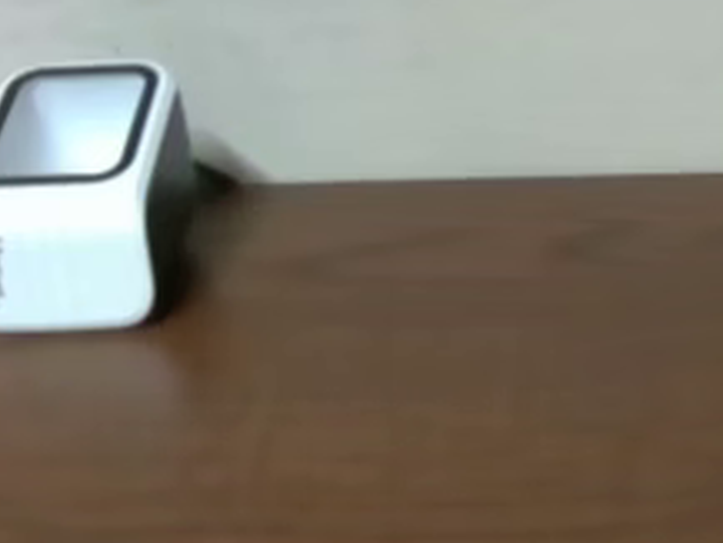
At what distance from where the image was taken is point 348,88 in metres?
0.61

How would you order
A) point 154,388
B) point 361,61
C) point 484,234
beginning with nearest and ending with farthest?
1. point 154,388
2. point 484,234
3. point 361,61

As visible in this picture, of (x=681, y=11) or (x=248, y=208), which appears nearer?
(x=681, y=11)

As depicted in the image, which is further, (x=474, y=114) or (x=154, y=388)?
(x=474, y=114)

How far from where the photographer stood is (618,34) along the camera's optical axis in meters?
0.57

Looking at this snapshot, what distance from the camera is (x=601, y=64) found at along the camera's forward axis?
575mm

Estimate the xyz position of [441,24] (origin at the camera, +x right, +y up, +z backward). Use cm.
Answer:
(4.4, 13.0, -58.2)

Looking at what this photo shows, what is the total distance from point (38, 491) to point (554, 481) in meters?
0.18

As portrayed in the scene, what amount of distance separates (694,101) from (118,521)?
1.211 feet

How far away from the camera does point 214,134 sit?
63.4cm

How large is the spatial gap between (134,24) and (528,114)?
21.3cm

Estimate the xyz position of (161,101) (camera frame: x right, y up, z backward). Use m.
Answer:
(-0.088, 0.077, -0.528)

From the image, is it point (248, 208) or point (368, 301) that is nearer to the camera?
point (368, 301)

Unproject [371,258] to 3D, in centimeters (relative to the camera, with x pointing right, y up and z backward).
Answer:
(0.7, 0.6, -54.4)

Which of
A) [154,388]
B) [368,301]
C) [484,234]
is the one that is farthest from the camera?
[484,234]

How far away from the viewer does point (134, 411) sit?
0.45 meters

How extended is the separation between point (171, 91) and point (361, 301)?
13.5 cm

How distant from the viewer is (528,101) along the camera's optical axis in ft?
1.94

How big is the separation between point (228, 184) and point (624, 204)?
0.23 m

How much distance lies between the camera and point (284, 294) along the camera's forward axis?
522 mm

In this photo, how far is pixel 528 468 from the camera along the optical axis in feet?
1.25

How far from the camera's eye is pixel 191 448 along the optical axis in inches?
16.57

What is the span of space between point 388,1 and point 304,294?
0.17 meters
